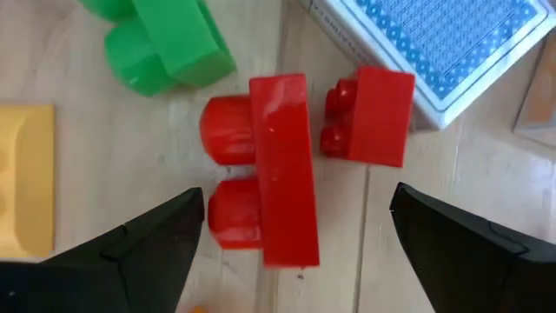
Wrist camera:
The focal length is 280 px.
Question: For a robot that picked up the larger red brick at <264, 181>, which way would it carry it to reach the green brick at <165, 43>, left or right in the frame?
Answer: Left

Question: From the yellow brick at <24, 177>, is the gripper toward the left or right edge of the image?
Answer: Right

Question: To put the smaller red brick at <369, 116> at the yellow brick at <24, 177>, which way in the frame must it move? Answer with up or down.
Answer: Down

Question: To line up with the blue-backed card at <443, 48>, should the gripper slide right or left?
Answer: Right

